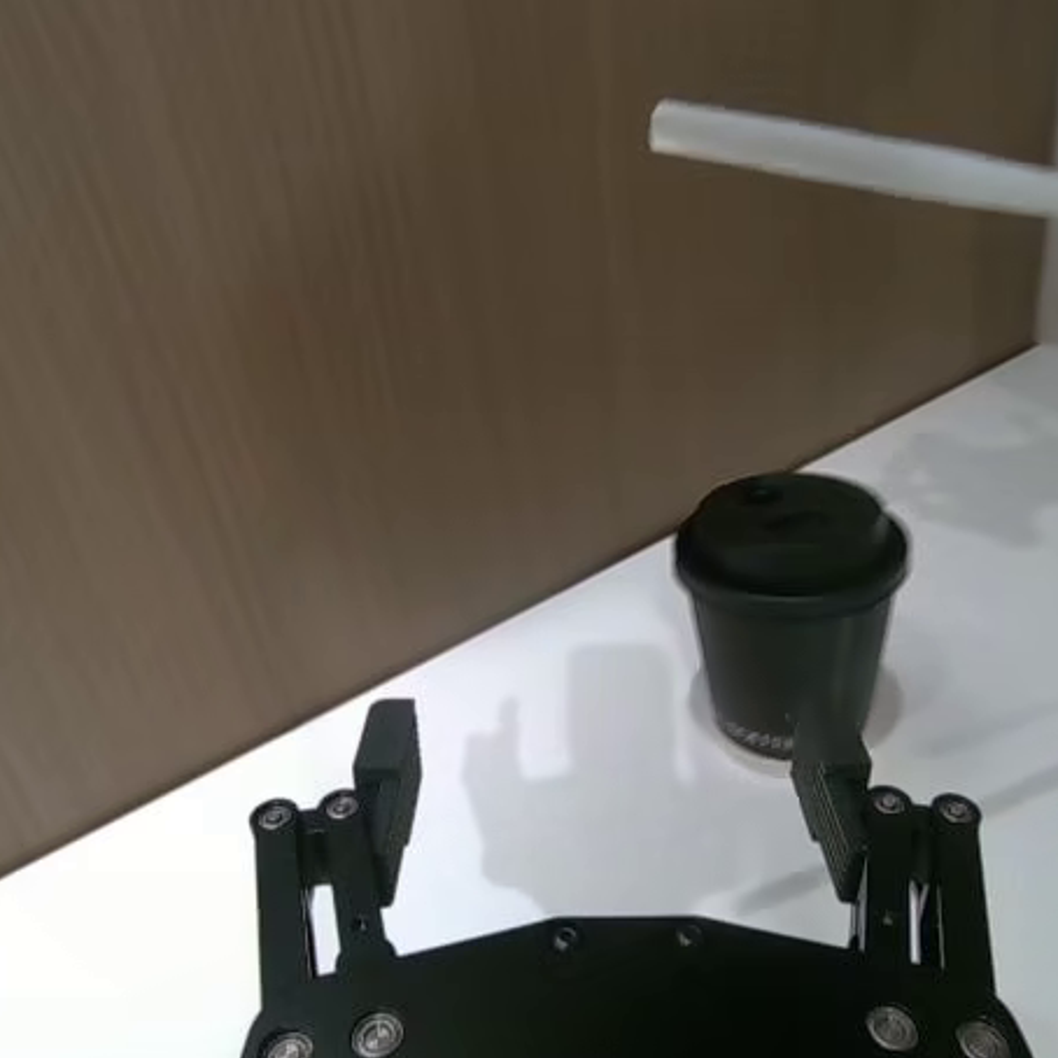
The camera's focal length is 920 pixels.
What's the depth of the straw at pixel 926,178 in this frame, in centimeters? 17.1 cm
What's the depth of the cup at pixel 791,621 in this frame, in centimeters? 31.4 cm
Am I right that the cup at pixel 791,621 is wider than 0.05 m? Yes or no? yes
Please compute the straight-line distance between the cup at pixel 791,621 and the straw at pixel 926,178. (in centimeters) 17.2 cm
